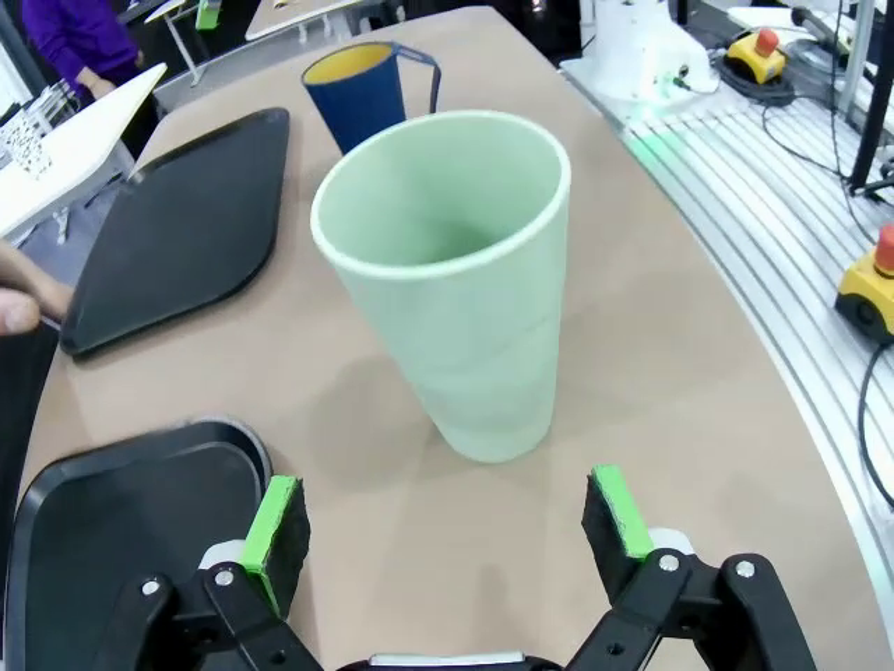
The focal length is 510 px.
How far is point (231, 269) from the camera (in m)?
0.411
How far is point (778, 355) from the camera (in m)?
0.412
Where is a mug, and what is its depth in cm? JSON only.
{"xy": [366, 87], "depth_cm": 34.4}
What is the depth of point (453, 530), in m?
0.251
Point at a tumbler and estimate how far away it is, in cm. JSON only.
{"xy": [447, 280], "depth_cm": 13.6}
